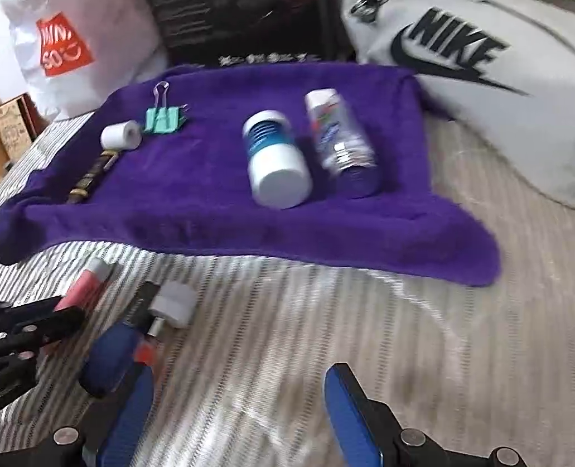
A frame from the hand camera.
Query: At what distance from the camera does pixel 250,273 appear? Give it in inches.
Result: The camera is 8.2 in from pixel 250,273.
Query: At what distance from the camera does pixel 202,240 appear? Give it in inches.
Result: The camera is 8.3 in from pixel 202,240.
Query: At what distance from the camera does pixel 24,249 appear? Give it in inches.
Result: The camera is 9.6 in from pixel 24,249.
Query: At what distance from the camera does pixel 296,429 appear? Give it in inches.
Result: The camera is 5.7 in from pixel 296,429.
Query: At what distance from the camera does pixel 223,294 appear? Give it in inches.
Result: The camera is 7.9 in from pixel 223,294.
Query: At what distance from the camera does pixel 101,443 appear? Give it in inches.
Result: The camera is 2.4 in from pixel 101,443.
